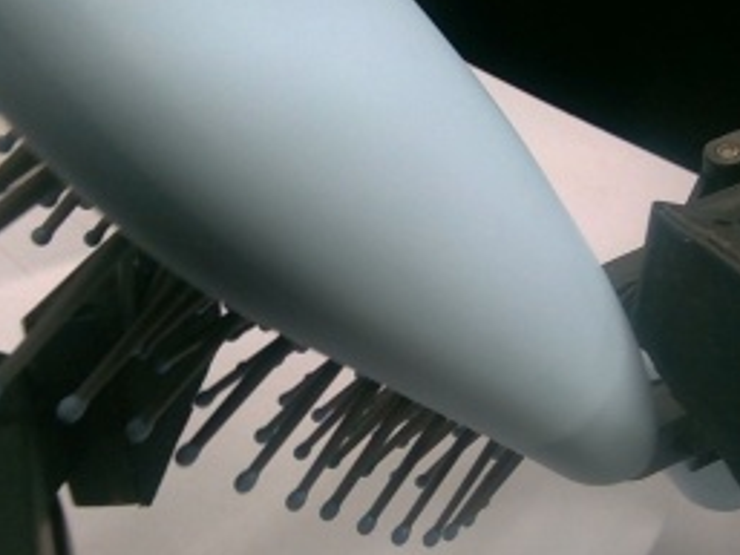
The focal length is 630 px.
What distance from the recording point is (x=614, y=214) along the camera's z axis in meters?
0.400

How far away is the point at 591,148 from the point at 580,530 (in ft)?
1.150

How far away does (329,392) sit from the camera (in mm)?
225

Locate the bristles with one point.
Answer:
(335, 438)

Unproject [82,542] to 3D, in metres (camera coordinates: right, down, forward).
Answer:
(-0.074, 0.068, 0.163)

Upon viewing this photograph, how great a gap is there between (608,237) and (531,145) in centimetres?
11.0

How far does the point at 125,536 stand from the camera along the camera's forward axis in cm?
16.7

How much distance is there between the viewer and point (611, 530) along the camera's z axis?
205mm

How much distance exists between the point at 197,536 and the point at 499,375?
138 mm

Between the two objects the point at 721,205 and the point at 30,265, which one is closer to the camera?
the point at 721,205

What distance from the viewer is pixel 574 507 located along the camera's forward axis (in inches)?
8.26

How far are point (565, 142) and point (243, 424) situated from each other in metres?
0.367

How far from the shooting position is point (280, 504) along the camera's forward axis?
185 millimetres

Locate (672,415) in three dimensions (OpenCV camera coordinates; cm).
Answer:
(5.6, 2.5, 11.2)

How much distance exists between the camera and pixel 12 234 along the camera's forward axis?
0.250 m

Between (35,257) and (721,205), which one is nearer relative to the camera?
(721,205)

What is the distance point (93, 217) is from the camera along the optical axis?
27.0 cm
